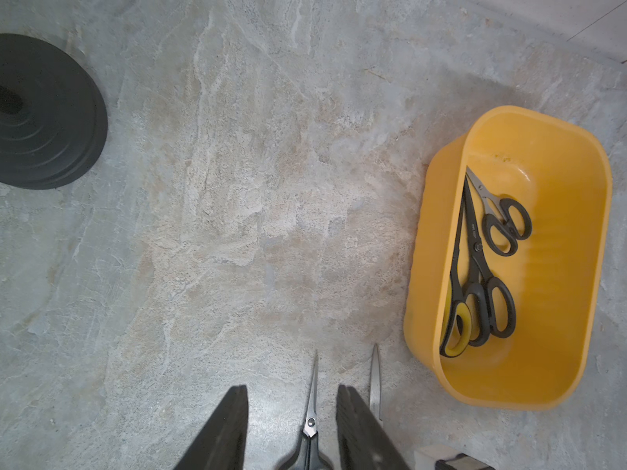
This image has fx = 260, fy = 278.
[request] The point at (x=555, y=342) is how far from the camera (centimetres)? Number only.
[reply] 27.0
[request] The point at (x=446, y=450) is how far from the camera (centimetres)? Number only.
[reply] 29.6
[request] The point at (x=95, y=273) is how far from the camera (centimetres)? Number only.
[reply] 21.3
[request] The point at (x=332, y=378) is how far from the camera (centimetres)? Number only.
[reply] 26.4
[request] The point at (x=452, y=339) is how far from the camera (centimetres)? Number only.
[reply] 28.9
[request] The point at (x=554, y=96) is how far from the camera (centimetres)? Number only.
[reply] 32.8
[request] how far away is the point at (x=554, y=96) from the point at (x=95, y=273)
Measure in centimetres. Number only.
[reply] 51.0
